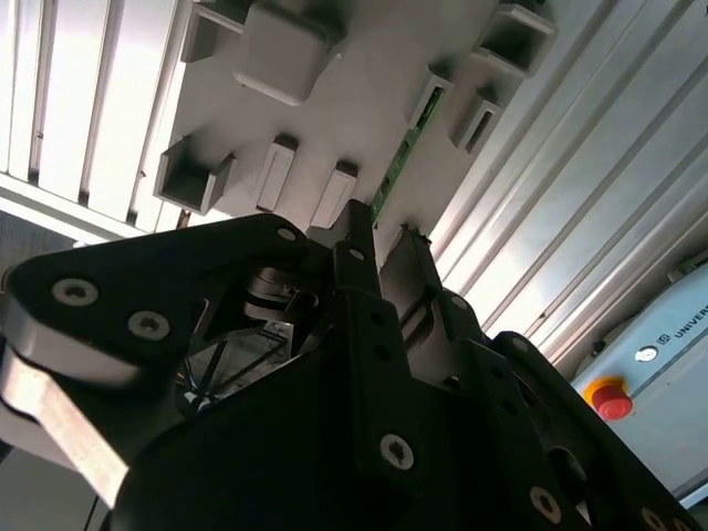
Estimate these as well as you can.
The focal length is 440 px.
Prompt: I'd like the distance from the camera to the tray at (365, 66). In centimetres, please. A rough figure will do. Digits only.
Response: 28

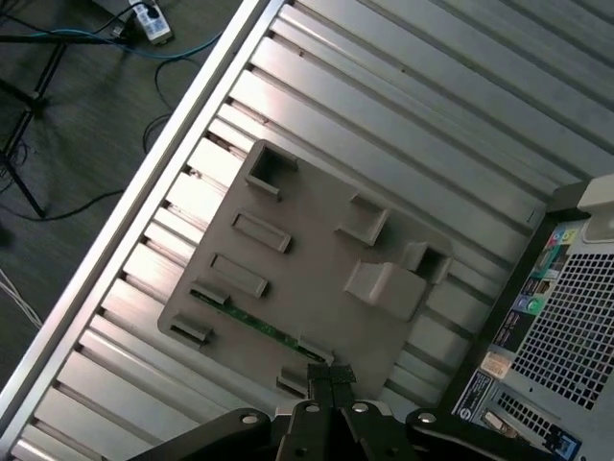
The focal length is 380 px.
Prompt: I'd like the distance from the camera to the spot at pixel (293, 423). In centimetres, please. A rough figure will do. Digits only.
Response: 11

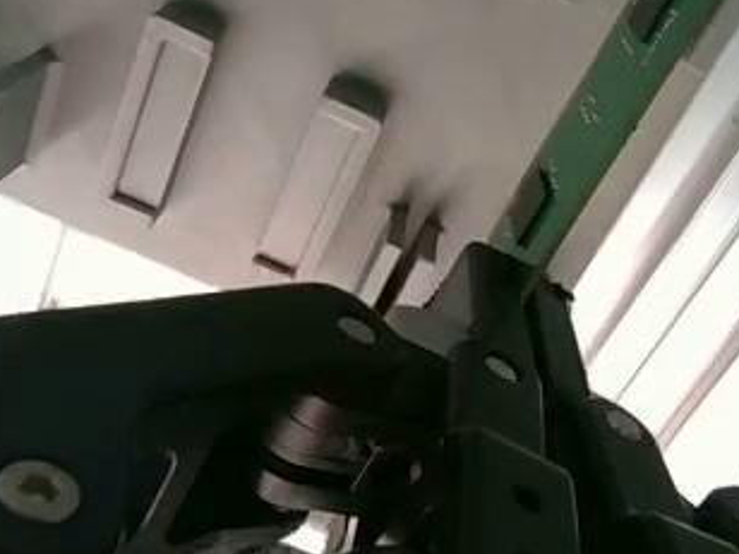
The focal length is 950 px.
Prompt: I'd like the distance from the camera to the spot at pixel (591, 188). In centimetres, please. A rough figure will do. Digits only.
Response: 16

